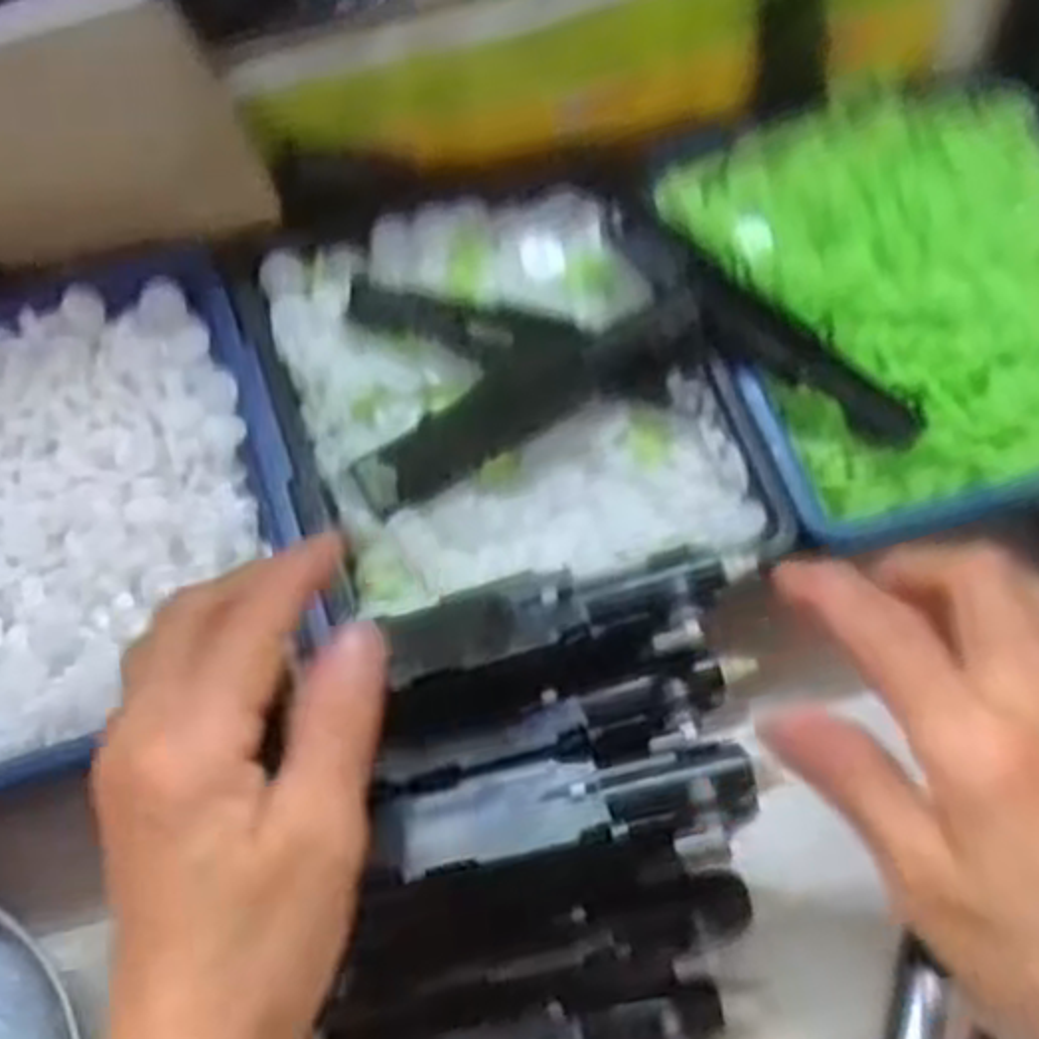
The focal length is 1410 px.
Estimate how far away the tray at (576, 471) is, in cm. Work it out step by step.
Edge pixels: (456, 199), (573, 574)
Real size ~ 12.7 cm
Size in the image = sqrt((573 - 456)**2 + (574 - 199)**2) = 393 px
Depth = focal length * real size / size in the image = 1410 * 12.7 / 393 = 45.6 cm
